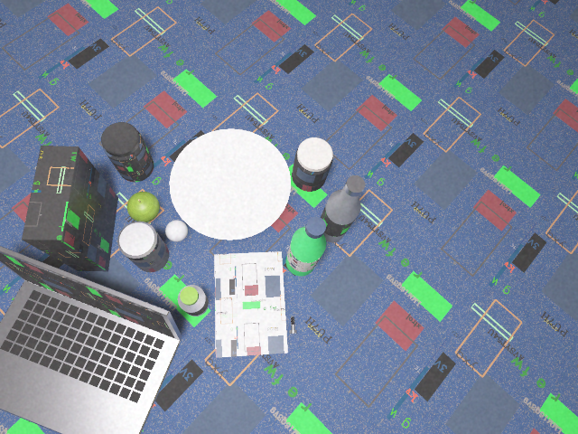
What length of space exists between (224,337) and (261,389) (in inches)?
4.50

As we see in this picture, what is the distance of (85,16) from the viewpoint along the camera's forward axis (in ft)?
3.40

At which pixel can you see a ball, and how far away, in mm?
[176,231], 841 mm

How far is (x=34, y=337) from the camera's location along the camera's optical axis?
0.79 metres

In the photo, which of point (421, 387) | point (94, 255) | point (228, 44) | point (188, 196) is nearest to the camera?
point (94, 255)

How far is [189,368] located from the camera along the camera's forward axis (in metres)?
0.80

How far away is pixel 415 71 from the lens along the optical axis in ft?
3.46

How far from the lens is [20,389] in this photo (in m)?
0.76

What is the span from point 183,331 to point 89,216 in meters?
0.27

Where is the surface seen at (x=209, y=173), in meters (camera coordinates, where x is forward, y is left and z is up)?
(0.925, 0.168, 0.092)

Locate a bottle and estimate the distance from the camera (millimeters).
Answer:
(306,247), 716 millimeters

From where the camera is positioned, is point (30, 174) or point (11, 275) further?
point (30, 174)

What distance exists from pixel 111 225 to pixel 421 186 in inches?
25.47

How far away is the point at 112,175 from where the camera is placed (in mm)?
911

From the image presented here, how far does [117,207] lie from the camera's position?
2.920ft

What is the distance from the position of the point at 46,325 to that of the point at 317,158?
1.909 feet

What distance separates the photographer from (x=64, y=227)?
0.65 m

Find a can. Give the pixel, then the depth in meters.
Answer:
[143,246], 0.745 meters

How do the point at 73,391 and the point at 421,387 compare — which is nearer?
the point at 73,391

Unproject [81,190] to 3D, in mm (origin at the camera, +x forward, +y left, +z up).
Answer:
(709, 334, 43)
